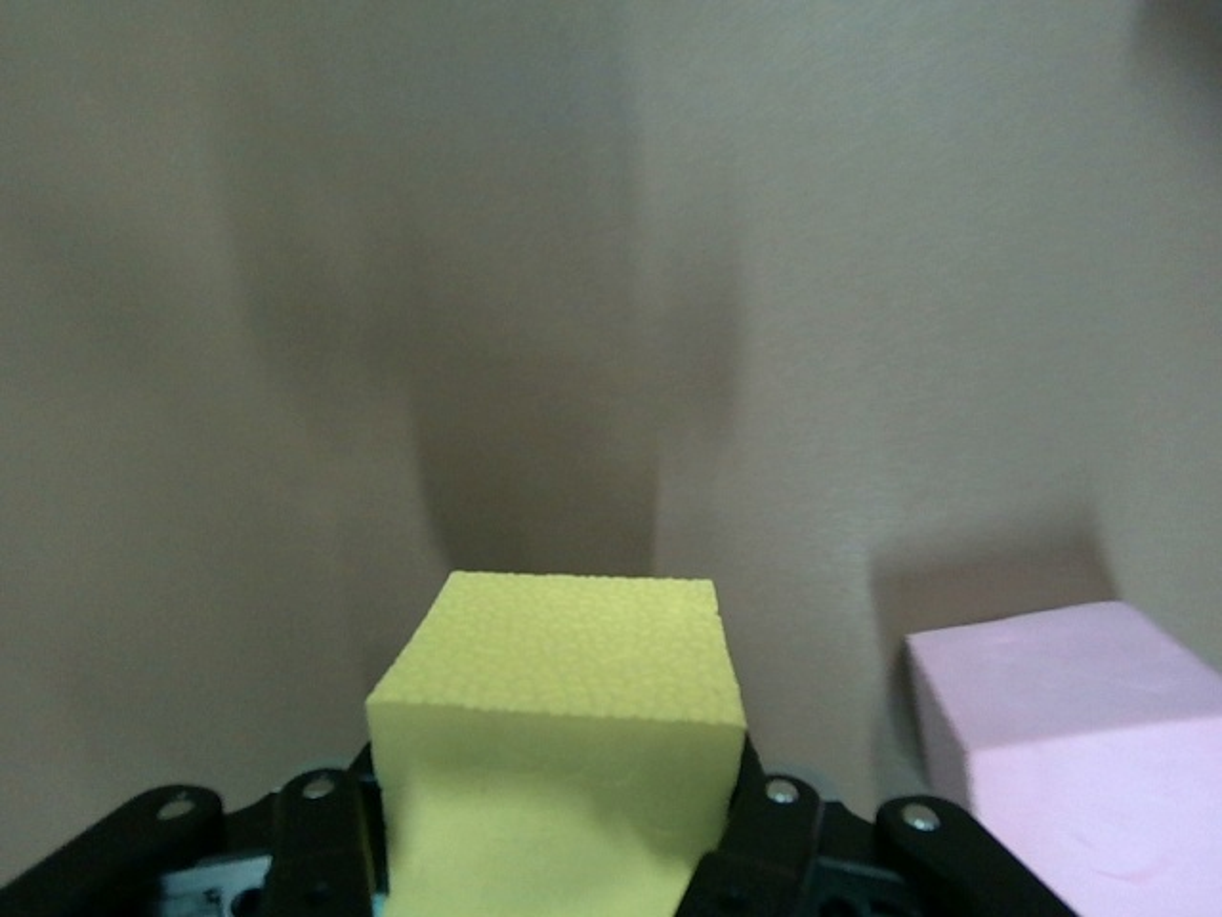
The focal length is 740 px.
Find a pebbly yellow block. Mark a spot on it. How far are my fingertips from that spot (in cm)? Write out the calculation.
Where the fingertips would meet: at (570, 746), depth ≈ 16.4 cm
Pebbly yellow block: at (558, 725), depth ≈ 11.3 cm
Forward = object depth - fingertip depth = 11.3 - 16.4 = -5.1 cm
Right of the fingertips ≈ 0.1 cm
Down from the fingertips ≈ -2.3 cm
Straight-line distance = √(forward² + right² + down²) = √((-5.1)² + 0.1² + (-2.3)²) = 5.6 cm
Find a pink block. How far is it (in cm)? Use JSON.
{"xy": [1072, 725], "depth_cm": 17.2}
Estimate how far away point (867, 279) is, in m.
0.204
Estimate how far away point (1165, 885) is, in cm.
17.3
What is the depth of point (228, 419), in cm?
23.6
